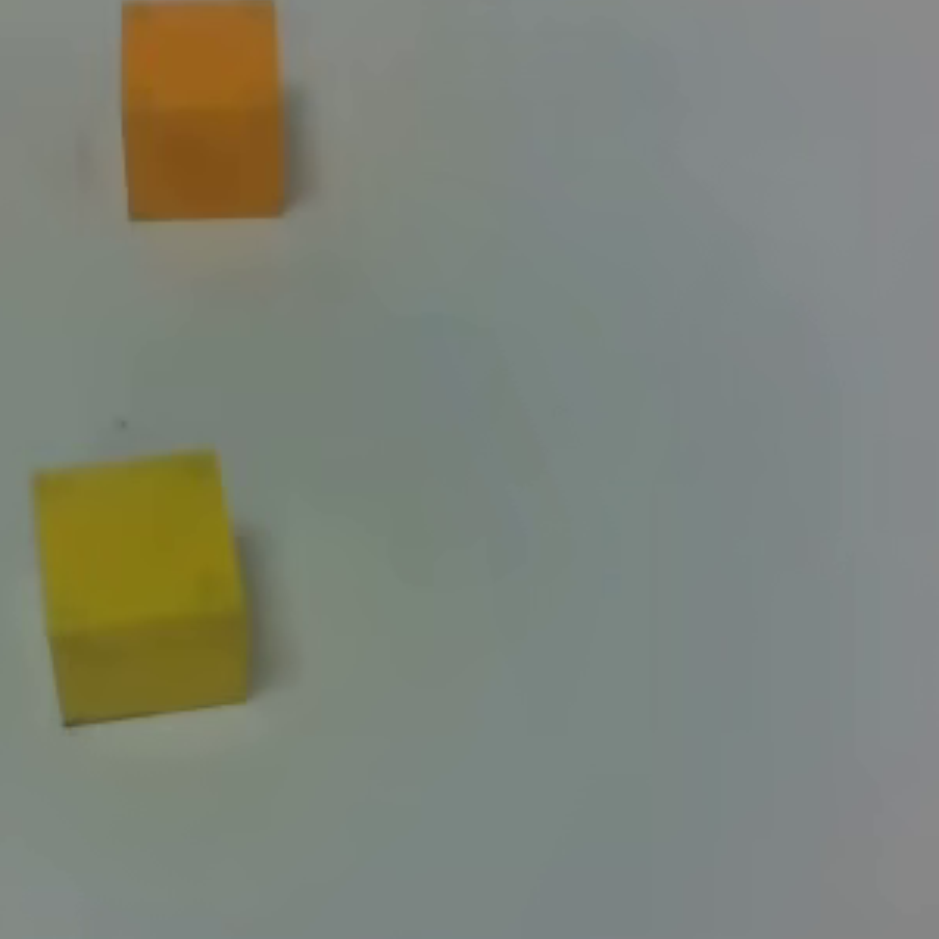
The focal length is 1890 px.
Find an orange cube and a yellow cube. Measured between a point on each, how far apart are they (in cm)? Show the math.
Orange cube: pixel (204, 73), depth ≈ 47.4 cm
Yellow cube: pixel (141, 572), depth ≈ 38.3 cm
Difference across the image ≈ 12.1 cm
Depth difference = 47.4 - 38.3 = 9.1 cm
Distance = √(difference across the image² + depth difference²) = √(12.1² + 9.1²) = 15.1 cm
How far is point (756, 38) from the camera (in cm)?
55.5
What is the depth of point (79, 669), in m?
0.388
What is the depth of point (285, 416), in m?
0.463
